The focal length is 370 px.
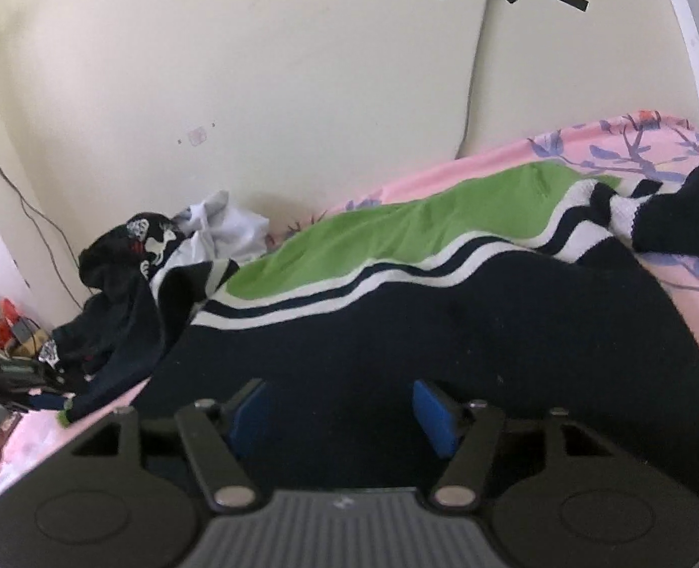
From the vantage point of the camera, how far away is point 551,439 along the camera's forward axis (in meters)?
0.068

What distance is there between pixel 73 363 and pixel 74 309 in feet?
1.610

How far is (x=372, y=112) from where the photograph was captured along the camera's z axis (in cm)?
45.9

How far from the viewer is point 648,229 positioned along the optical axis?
0.163 metres

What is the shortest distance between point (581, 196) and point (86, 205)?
2.860 ft

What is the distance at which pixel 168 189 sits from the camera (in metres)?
0.597

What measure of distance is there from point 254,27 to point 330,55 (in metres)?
0.123

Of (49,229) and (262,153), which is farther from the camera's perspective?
(49,229)

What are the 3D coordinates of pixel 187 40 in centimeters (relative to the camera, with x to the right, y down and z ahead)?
(-24.8, -38.0, 44.7)

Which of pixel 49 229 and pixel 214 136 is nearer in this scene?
pixel 214 136

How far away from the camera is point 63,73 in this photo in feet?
1.649

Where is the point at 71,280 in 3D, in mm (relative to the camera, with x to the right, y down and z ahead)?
(-712, -16, 763)

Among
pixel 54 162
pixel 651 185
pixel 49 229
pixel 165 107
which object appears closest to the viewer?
pixel 651 185

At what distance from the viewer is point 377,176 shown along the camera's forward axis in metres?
0.506

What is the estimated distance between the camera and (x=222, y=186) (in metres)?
0.573

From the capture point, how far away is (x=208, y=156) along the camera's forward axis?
548 millimetres

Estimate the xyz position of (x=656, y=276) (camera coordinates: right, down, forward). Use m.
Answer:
(0.165, -0.006, 0.151)

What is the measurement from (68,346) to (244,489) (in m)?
0.527

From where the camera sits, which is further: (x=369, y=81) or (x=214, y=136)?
(x=214, y=136)

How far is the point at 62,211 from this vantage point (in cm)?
69.3

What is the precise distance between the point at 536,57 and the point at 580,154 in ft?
0.441

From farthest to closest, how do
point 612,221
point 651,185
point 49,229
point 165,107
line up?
point 49,229 > point 165,107 > point 651,185 > point 612,221

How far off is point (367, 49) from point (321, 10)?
0.085 meters
